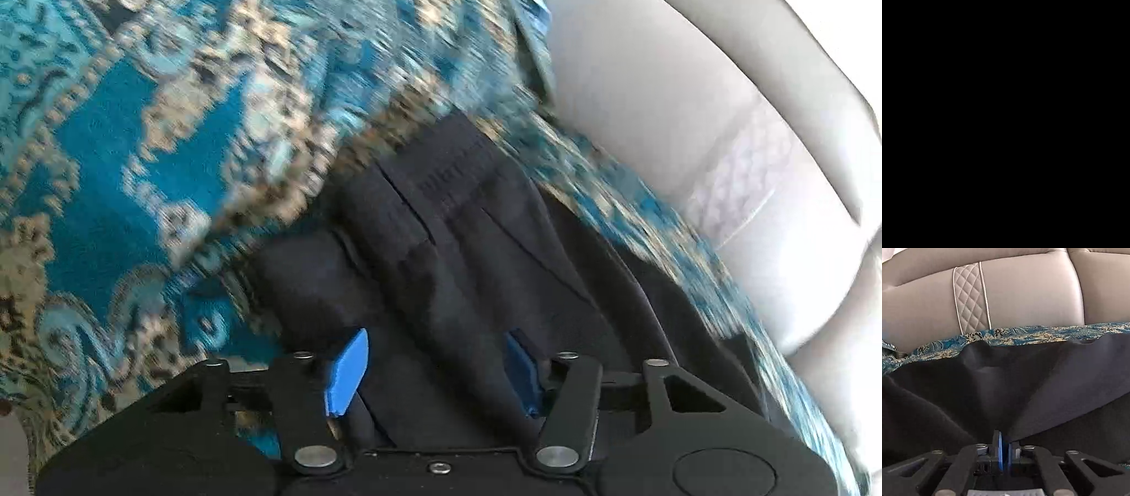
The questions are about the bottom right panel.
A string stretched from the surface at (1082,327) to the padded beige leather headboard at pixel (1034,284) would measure 18.8 centimeters.
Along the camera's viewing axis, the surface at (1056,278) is 53.4 centimeters out.
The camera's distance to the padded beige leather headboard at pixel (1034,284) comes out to 53.2 centimeters.
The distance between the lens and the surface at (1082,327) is 45.5 centimeters.
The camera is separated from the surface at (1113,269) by 52.3 centimeters.
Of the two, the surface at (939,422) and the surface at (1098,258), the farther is the surface at (1098,258).
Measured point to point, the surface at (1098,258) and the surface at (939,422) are 65.6 centimeters apart.
